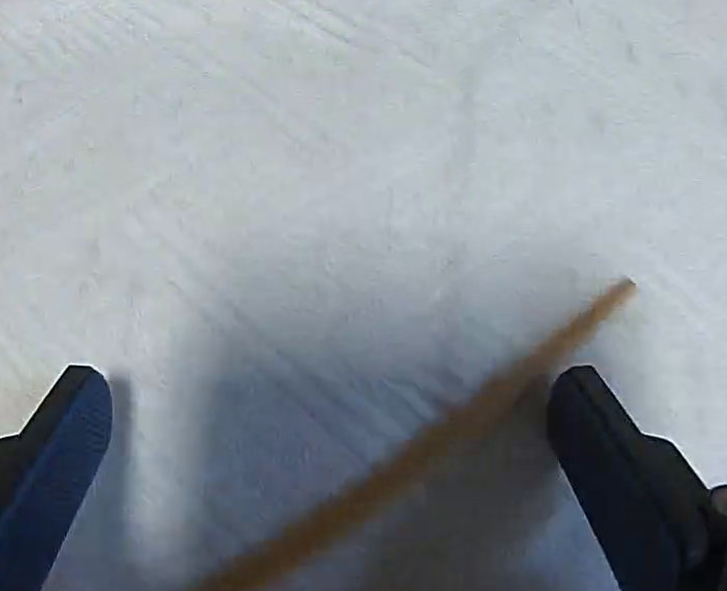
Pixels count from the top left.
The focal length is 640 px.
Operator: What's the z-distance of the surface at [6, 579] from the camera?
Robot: 6.9 centimeters, roughly.
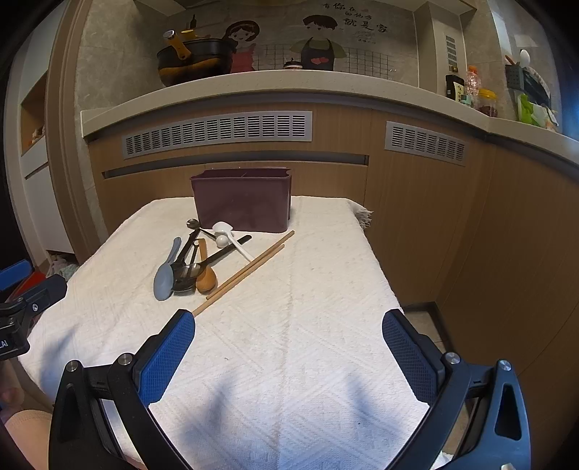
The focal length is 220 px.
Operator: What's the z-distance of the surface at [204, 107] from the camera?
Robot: 46.9 centimeters, roughly.
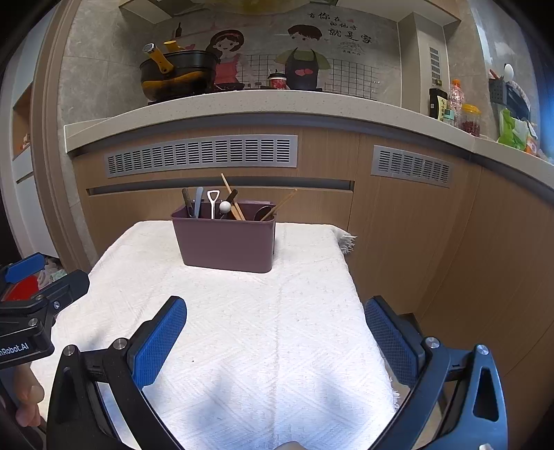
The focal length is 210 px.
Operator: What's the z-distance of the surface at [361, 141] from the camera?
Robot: 45.3 centimeters, roughly.
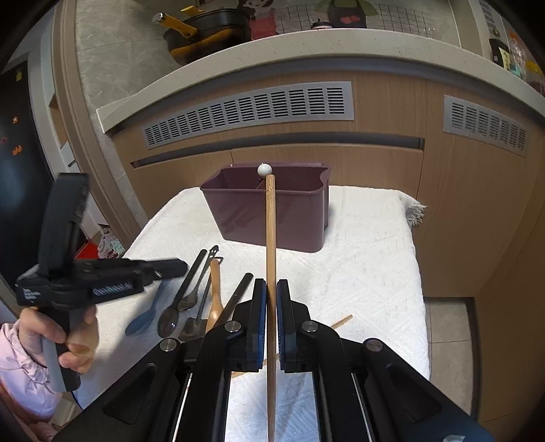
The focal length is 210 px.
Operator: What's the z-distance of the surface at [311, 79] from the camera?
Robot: 31.3 centimeters, roughly.
